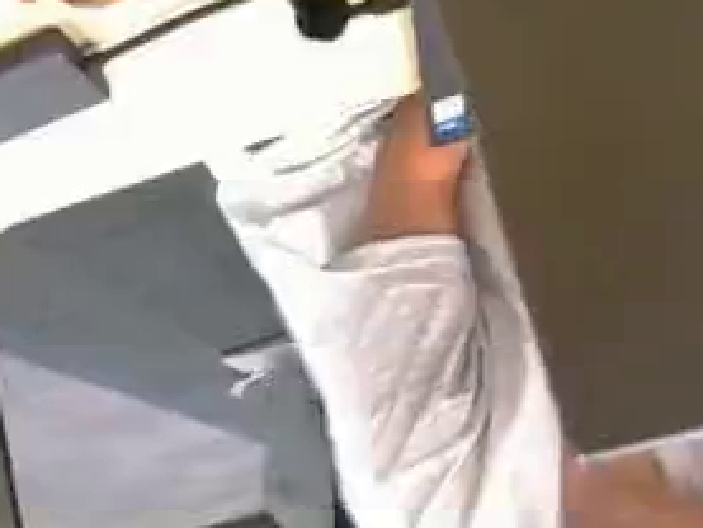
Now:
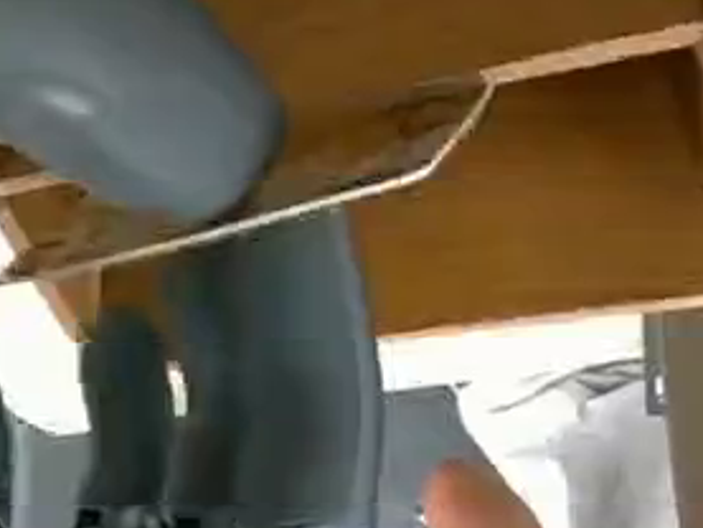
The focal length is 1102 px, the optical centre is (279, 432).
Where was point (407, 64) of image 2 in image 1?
out of view
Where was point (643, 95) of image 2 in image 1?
out of view
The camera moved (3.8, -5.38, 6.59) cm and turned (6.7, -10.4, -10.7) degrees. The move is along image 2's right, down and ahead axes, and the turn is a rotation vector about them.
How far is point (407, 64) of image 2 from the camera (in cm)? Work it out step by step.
In image 1: out of view, so can't triangulate
Estimated depth ≈ 14.1 cm
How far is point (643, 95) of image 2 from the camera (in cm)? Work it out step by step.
In image 1: out of view, so can't triangulate
Estimated depth ≈ 16.1 cm
